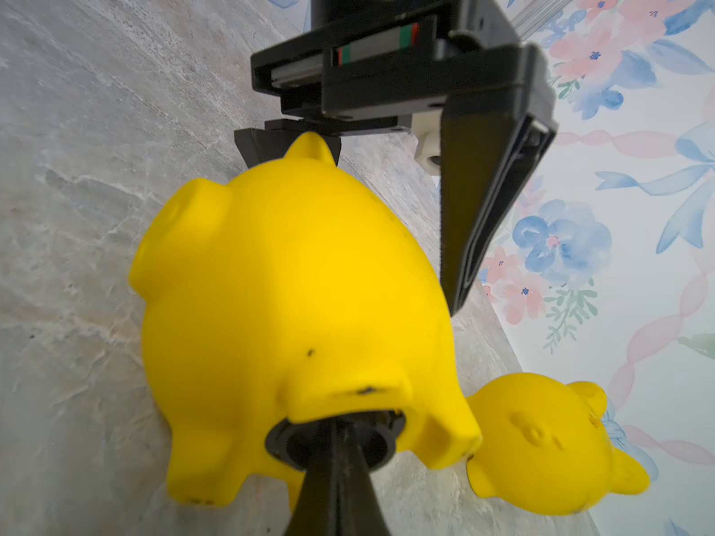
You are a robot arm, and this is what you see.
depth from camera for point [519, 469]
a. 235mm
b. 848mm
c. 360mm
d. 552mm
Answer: a.
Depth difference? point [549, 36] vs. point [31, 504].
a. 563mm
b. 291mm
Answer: a.
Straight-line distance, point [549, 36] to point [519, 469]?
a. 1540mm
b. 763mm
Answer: b.
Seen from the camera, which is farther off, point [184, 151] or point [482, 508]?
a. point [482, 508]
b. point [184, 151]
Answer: a.
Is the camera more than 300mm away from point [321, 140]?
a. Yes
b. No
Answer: b.
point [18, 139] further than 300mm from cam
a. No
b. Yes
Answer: a.
